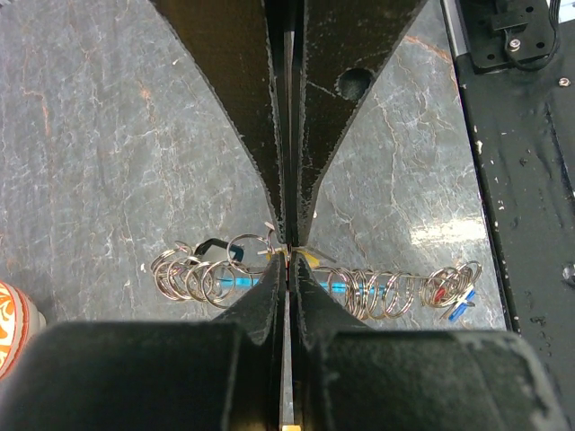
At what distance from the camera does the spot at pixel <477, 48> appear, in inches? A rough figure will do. 13
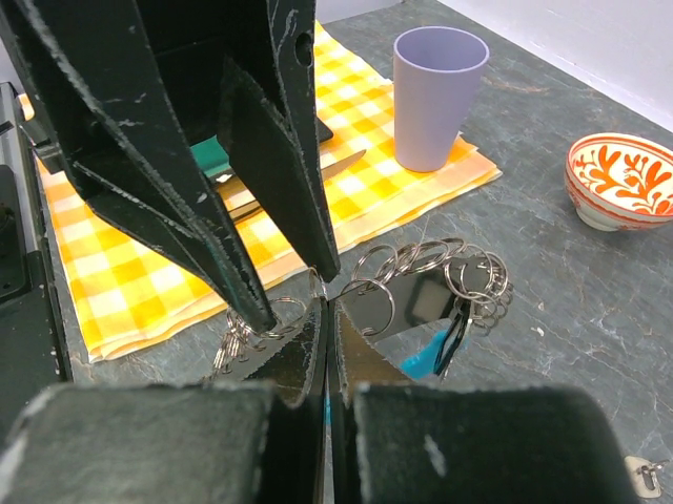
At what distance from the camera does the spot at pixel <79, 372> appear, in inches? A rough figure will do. 13
